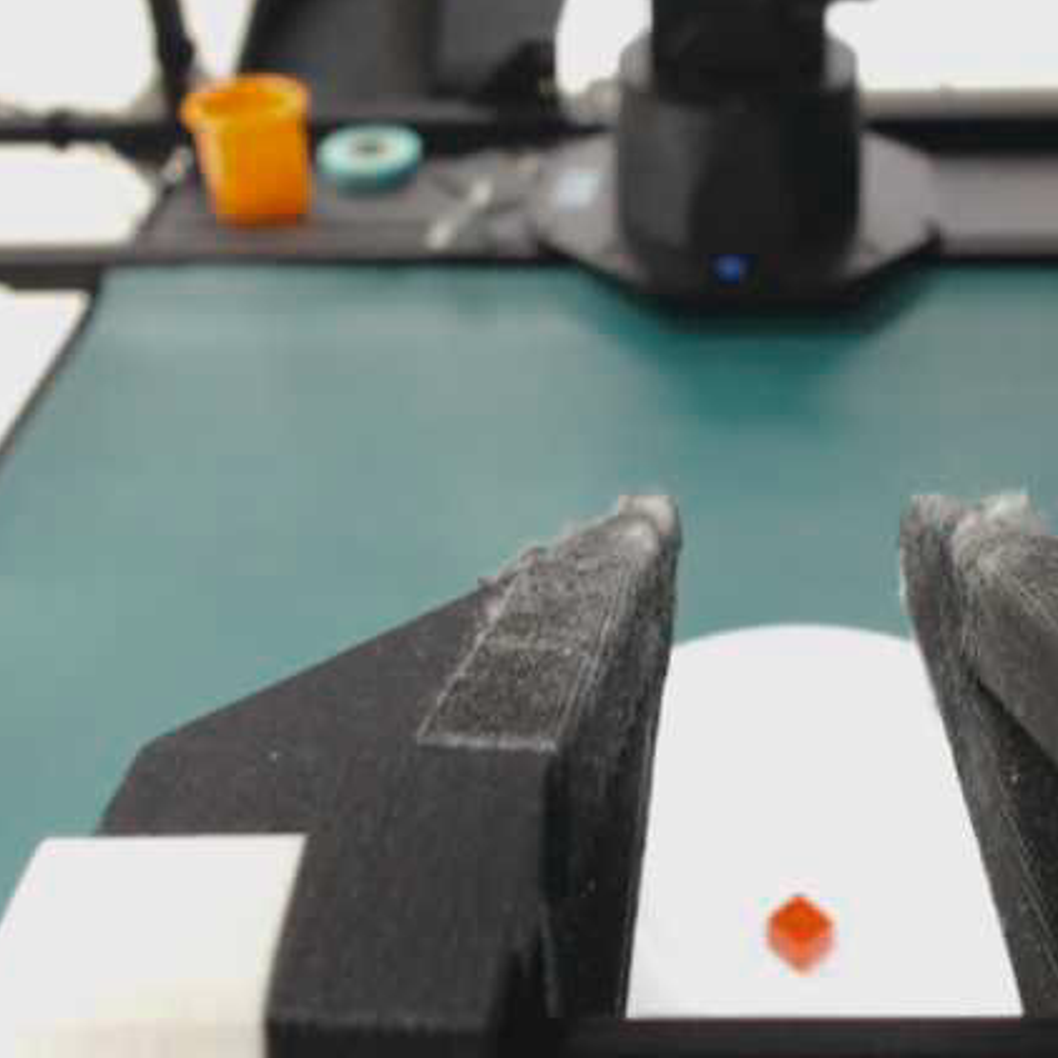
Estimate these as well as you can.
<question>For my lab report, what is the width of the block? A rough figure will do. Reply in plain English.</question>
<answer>Approximately 2 centimetres.</answer>
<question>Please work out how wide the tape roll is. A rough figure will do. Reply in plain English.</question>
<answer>I'd estimate 5 centimetres.</answer>
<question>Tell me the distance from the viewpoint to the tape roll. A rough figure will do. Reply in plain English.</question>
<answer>It's about 80 centimetres away.</answer>
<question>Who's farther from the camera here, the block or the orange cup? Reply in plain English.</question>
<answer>The orange cup, I'd say.</answer>
